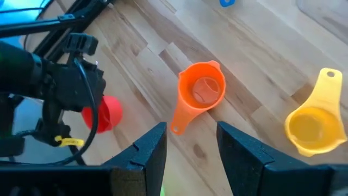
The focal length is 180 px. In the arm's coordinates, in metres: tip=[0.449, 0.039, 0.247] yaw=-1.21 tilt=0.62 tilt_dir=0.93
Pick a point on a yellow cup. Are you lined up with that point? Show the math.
Yellow cup: at (313, 128)
Where the gripper would land if lowered vertically: (229, 125)
Offset right in the image ≈ 0.138 m
Offset up in the image ≈ -0.004 m
Image right, in the arm's axes = (cos(yaw), sin(yaw)) = (cos(-1.21), sin(-1.21)) = (0.353, -0.936)
Image up, in the arm's axes = (-sin(yaw), cos(yaw)) = (0.936, 0.353)
Move = offset right * image right + offset up * image up = 0.138 * (0.353, -0.936) + (-0.004) * (0.936, 0.353) = (0.045, -0.131) m
New position = tip + move = (0.449, 0.039) + (0.045, -0.131) = (0.494, -0.092) m
Distance to move = sqrt(0.045^2 + (-0.131)^2) = 0.139 m
Lined up (within 0.02 m)? 0.139 >= 0.02, so no
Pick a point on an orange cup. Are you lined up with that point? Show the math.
Orange cup: at (201, 93)
Where the gripper would land if lowered vertically: (229, 125)
Offset right in the image ≈ -0.052 m
Offset up in the image ≈ 0.068 m
Image right, in the arm's axes = (cos(yaw), sin(yaw)) = (cos(-1.21), sin(-1.21)) = (0.353, -0.936)
Image up, in the arm's axes = (-sin(yaw), cos(yaw)) = (0.936, 0.353)
Move = offset right * image right + offset up * image up = -0.052 * (0.353, -0.936) + 0.068 * (0.936, 0.353) = (0.045, 0.073) m
New position = tip + move = (0.449, 0.039) + (0.045, 0.073) = (0.494, 0.112) m
Distance to move = sqrt(0.045^2 + 0.073^2) = 0.086 m
Lined up (within 0.02 m)? 0.086 >= 0.02, so no
